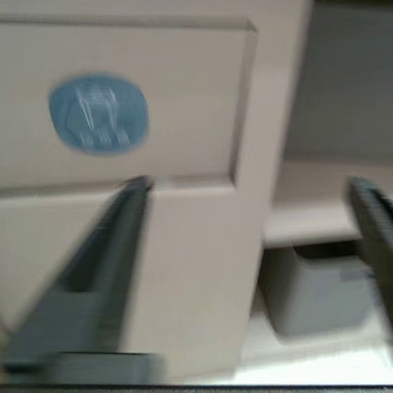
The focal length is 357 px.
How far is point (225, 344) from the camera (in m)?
0.74
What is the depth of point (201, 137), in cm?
42.8
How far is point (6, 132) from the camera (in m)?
0.37
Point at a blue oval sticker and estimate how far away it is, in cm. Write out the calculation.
Position in the image: (99, 111)
Edge pixels: (51, 120), (146, 108)
Size in the image = √((146 - 51)² + (120 - 108)²) = 96 px
Actual size ≈ 9.9 cm
Depth = focal length × actual size / size in the image = 357 × 9.9 / 96 = 36.8 cm
